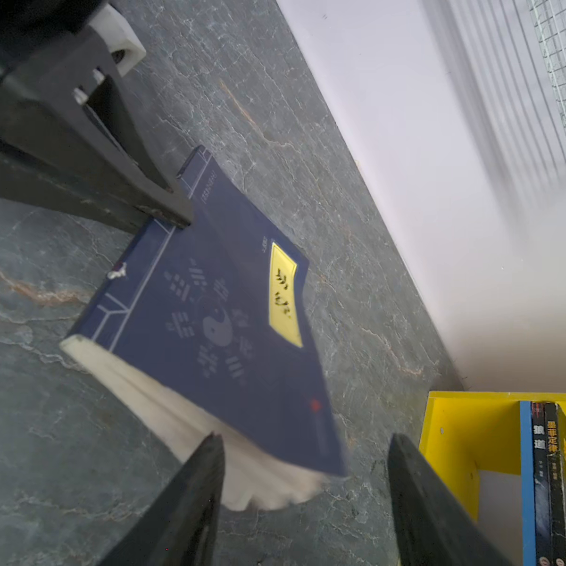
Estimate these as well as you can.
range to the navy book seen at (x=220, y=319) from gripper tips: 7.6 cm
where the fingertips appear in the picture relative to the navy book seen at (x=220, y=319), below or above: below
